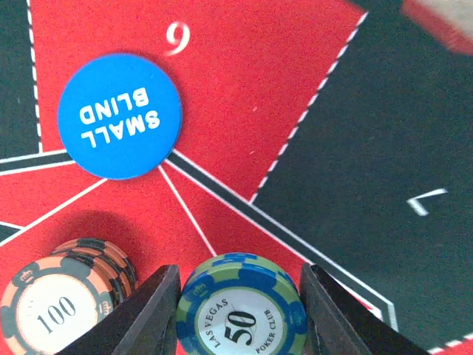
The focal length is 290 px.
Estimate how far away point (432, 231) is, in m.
0.11
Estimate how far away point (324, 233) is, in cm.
11.4
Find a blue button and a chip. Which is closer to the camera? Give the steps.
Blue button: pixel (120, 110), depth ≈ 11.2 cm
Chip: pixel (239, 308), depth ≈ 8.3 cm
Compare the depths: 8.3 < 11.2
Closer to the camera: chip
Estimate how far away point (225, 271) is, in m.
0.08
